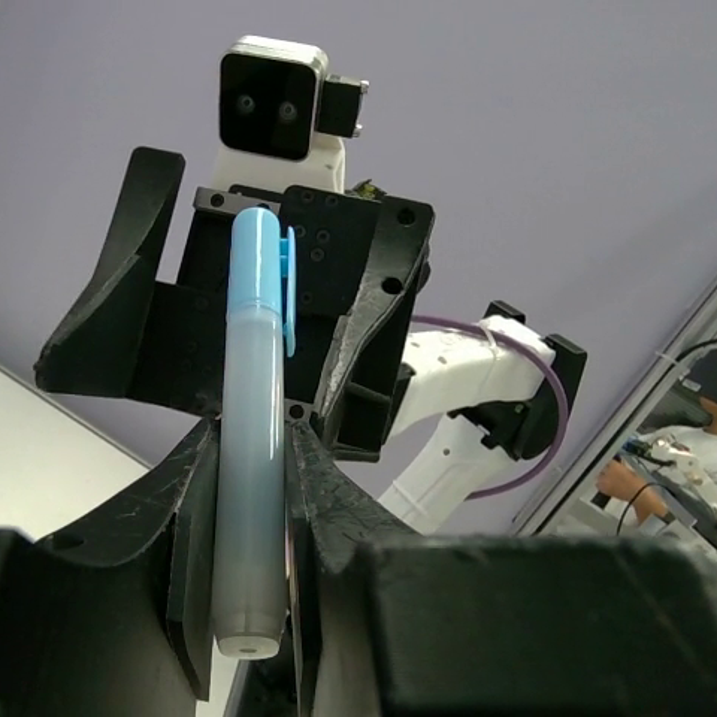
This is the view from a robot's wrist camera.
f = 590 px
The camera sees the blue pen at a depth of 12.5 centimeters.
The real-world width of the blue pen is close to 1.4 centimeters.
